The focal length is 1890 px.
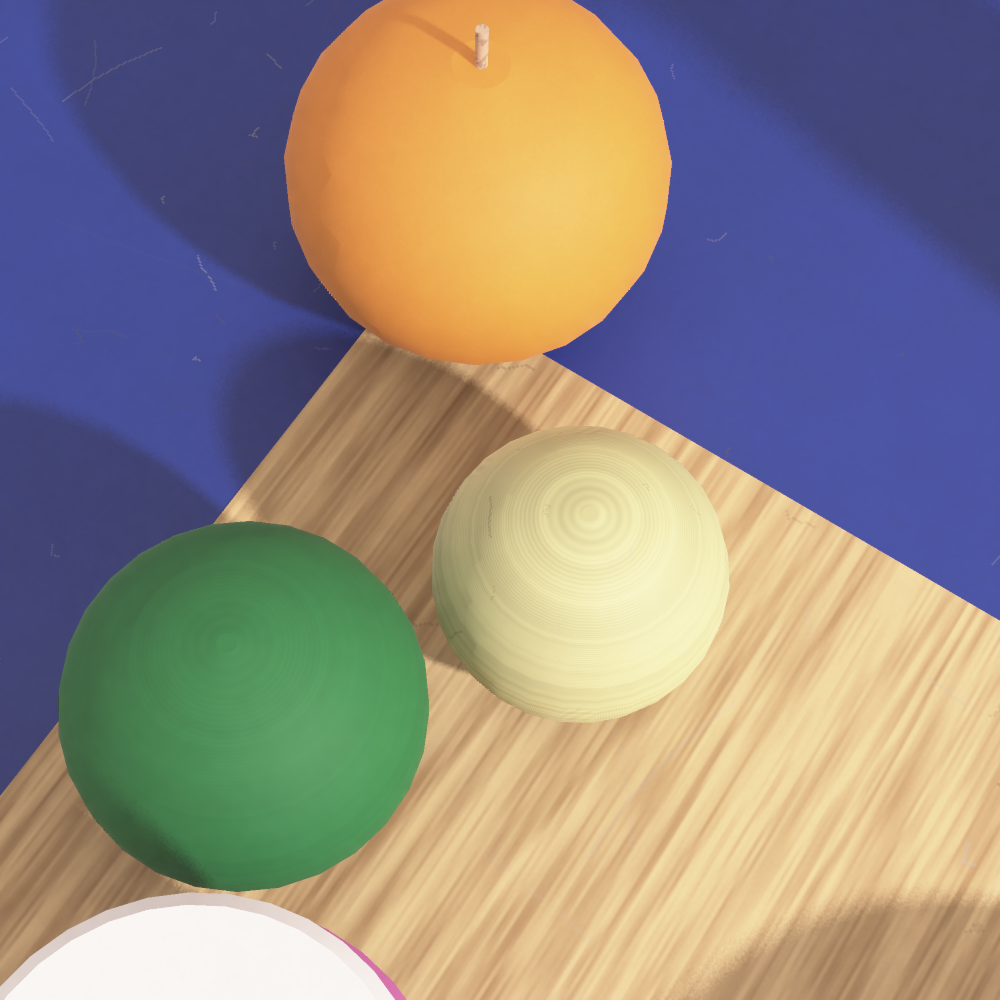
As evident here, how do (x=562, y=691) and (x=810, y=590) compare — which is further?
(x=810, y=590)

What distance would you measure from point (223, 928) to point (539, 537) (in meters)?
0.116

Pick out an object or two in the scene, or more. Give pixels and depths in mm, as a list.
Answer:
- ball [580, 573]: 332 mm

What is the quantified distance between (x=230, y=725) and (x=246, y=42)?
198 mm

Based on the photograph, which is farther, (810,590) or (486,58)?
(810,590)

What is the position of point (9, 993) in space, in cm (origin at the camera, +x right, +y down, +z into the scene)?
(-6.1, 6.1, 23.3)

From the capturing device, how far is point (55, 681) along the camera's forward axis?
0.379 metres

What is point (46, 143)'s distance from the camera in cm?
43.1

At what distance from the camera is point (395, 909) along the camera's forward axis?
362 millimetres

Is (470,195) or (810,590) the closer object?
(470,195)

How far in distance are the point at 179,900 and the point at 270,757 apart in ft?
0.238

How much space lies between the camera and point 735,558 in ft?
1.291

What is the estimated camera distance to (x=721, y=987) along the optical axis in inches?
14.08

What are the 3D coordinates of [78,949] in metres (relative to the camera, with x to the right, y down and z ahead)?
(-0.053, 0.056, 0.235)

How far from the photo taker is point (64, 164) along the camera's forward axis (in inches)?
16.88

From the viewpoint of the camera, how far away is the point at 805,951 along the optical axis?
1.184 feet

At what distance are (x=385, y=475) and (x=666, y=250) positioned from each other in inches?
3.30

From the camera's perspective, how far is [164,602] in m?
0.318
